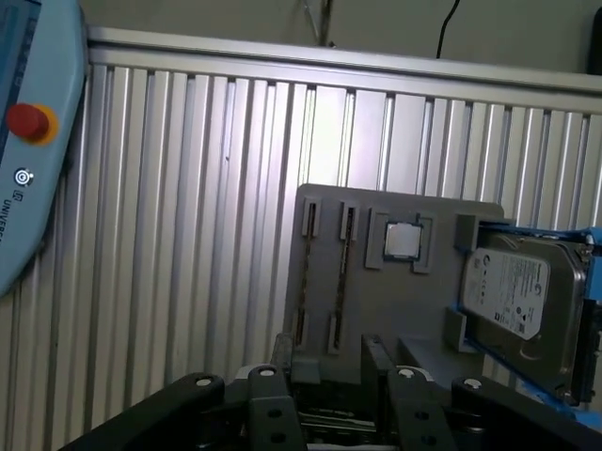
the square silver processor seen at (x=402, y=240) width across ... 3.3cm.
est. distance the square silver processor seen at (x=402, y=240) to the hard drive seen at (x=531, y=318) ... 12.7cm.
